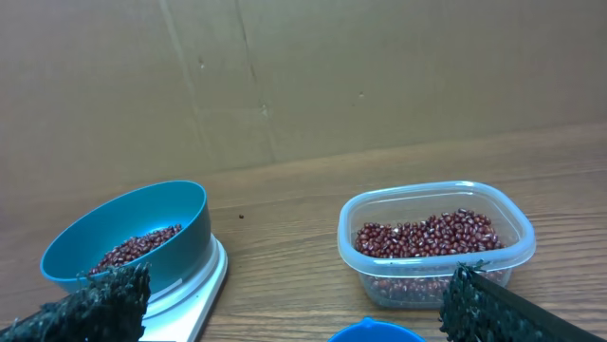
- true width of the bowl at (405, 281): 0.150 meters
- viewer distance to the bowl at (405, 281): 0.250 meters
